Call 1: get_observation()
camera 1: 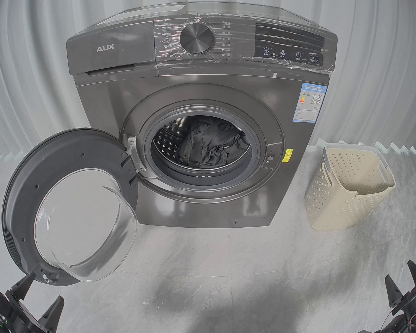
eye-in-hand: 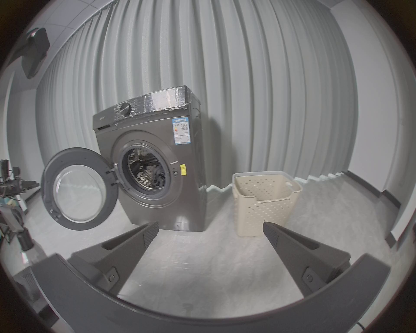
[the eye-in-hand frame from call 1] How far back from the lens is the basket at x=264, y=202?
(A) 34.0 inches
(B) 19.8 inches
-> B
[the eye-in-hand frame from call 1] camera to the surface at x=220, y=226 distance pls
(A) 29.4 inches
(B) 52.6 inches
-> A
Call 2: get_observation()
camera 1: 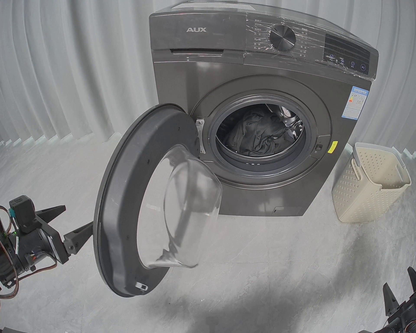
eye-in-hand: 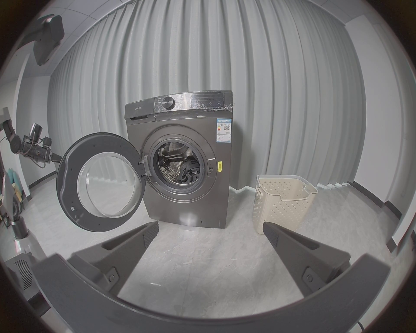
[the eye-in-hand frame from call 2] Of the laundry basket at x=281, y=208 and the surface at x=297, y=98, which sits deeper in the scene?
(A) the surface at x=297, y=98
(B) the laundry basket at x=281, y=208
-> A
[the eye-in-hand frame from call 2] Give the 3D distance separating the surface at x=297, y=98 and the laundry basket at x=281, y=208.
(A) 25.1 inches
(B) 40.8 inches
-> B
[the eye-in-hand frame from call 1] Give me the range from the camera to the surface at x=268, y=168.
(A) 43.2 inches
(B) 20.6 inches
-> A
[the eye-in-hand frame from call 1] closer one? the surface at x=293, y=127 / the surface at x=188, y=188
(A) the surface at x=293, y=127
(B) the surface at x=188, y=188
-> B
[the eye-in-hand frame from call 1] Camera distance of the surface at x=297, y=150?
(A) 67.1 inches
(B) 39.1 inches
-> B
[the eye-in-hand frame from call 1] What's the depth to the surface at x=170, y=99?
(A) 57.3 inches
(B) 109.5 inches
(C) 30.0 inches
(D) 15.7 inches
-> D
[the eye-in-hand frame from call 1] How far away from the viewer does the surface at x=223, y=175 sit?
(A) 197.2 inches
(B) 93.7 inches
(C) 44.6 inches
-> C
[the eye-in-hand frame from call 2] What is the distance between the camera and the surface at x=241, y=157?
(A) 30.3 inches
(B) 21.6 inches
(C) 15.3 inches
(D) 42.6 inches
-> D
